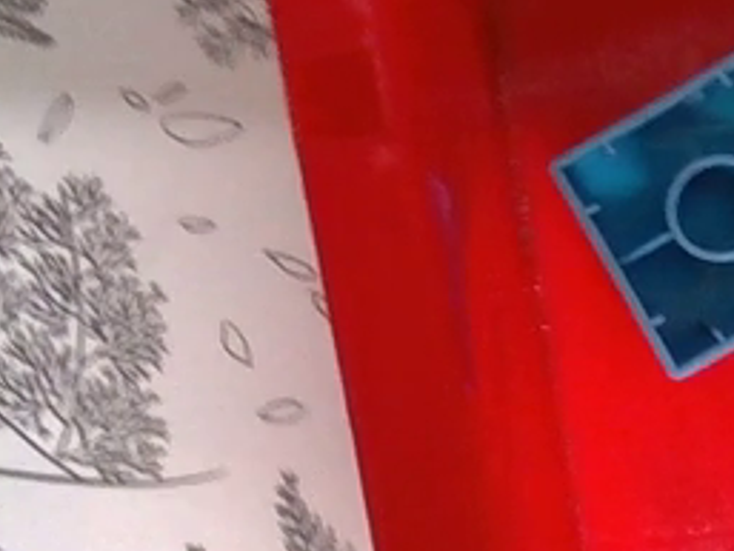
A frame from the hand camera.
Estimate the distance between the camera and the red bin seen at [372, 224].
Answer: 10.7cm
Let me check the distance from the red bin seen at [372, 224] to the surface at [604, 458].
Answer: 7.5cm
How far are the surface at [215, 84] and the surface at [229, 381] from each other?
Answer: 4.4cm
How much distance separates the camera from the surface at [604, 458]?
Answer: 16.4cm
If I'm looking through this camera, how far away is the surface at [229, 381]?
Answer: 16.7cm
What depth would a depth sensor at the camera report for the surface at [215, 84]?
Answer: 16.6cm
